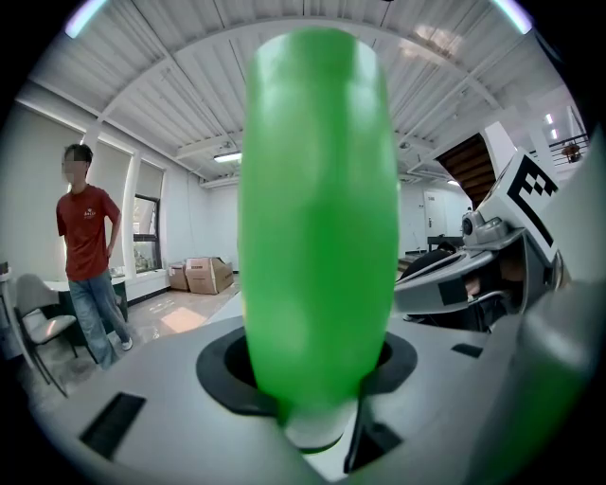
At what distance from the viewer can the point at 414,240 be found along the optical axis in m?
3.49

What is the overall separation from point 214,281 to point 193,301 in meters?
0.46

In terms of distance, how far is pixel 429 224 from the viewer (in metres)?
3.45

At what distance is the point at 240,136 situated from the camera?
195.0 cm

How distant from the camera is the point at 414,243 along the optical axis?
3.49 meters

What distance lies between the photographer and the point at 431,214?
3451 mm

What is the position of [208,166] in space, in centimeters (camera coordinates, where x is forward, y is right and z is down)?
(282.0, -221.2, -178.1)

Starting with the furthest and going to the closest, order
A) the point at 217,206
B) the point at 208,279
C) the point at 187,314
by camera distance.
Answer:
the point at 217,206 > the point at 208,279 > the point at 187,314

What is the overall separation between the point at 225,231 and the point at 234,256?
68.4 centimetres

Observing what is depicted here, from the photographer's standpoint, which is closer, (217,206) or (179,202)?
(179,202)

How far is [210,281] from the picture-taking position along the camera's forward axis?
2.08 metres

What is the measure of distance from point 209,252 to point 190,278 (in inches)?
59.36

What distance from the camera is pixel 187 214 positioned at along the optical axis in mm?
2724

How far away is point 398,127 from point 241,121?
8.649 feet

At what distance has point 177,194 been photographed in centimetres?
240.5

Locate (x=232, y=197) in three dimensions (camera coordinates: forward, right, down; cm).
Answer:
(347.7, -183.2, -115.0)

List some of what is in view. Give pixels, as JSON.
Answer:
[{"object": "bottle", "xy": [318, 218]}, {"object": "red shirt", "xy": [87, 246]}]

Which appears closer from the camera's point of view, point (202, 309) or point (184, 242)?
point (202, 309)
